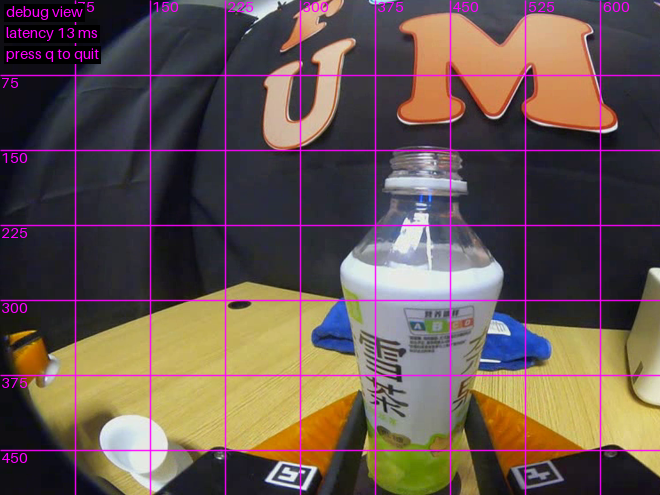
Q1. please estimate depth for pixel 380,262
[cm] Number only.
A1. 8.4

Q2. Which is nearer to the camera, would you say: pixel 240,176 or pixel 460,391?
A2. pixel 460,391

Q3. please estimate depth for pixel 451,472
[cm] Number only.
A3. 9.1

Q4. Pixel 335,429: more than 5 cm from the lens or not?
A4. Yes.

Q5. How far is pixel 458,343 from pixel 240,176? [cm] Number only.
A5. 77.2

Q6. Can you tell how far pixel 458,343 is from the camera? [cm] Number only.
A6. 7.5

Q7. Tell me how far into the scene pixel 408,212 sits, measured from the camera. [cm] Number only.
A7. 9.1

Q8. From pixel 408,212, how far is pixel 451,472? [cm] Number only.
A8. 16.9

